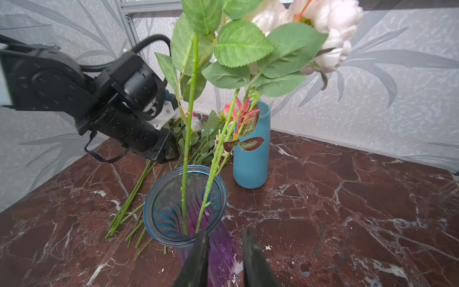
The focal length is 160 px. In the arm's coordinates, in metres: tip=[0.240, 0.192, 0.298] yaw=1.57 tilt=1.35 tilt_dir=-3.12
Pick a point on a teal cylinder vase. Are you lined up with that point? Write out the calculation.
Teal cylinder vase: at (251, 168)
Spot straight below the gripper: below the picture
Error right in the picture: about 0.054 m
Error up in the picture: about 0.235 m
Picture right, in the arm's axes = (cos(yaw), sin(yaw)) = (cos(1.57), sin(1.57)) = (0.001, 1.000)
Picture up, in the arm's axes = (-sin(yaw), cos(yaw)) = (-1.000, 0.001)
Move = error right * picture right + error up * picture up = 0.054 * (0.001, 1.000) + 0.235 * (-1.000, 0.001) = (-0.235, 0.054) m
New position = tip + move = (0.240, 0.192) + (-0.235, 0.054) = (0.005, 0.246) m
Length of the move = sqrt((-0.235)^2 + 0.054^2) = 0.241 m
Lined up (within 0.02 m)? 0.241 >= 0.02, so no
